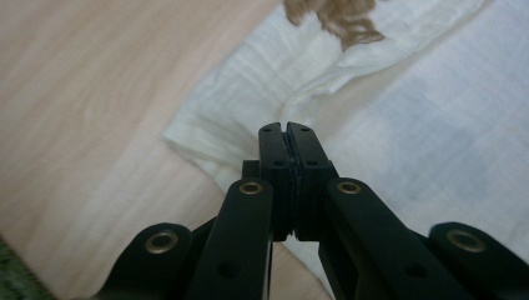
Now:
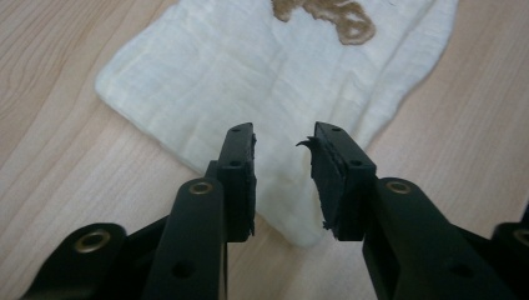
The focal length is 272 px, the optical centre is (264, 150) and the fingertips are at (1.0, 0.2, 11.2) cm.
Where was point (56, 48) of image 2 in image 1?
[150, 74]
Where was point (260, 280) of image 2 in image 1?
out of view
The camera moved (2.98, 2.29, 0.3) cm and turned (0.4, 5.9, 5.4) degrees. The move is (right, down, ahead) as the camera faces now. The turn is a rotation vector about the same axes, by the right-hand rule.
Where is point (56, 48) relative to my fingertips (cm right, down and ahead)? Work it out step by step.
Same point in image 1: (150, 74)
Lens distortion: small
Corrected for the turn = (150, 74) rotated by (-0.4, -5.9, -5.4) degrees = (109, 85)
Disparity in x = 109 - 56 = 53 px
Pixels from centre = 109 - 264 = -155 px
Depth = (focal length · move right - pixels from centre · move ahead) / disparity = (272 · 2.98 - (-155) · 0.3) / 53 = (810.56 - (-46.5)) / 53 = 857.06 / 53 = 16.2 cm
Right of the camera ≈ -12.5 cm
Down from the camera ≈ -6.2 cm
From the fingertips = (right, down, depth) - fingertips = (-12.5, -6.2, 16.2) - (1.0, 0.2, 11.2) = (-13.5, -6.4, 5.0) cm
Would the fingertips close on that exact spot? no
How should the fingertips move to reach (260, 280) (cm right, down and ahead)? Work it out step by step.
Same point in image 1: out of view, so can't triangulate
Depth by eye ≈ 13.1 cm
Right of the camera = (x - centre x) · depth / focal length = (260 - 264) · 13.1 / 272 = -0.2 cm
Down from the camera = (y - centre y) · depth / focal length = (280 - 150) · 13.1 / 272 = 6.3 cm
From the fingertips = (right, down, depth) - fingertips = (-0.2, 6.3, 13.1) - (1.0, 0.2, 11.2) = (-1.2, 6.1, 1.9) cm
Would the fingertips close on that exact spot? no
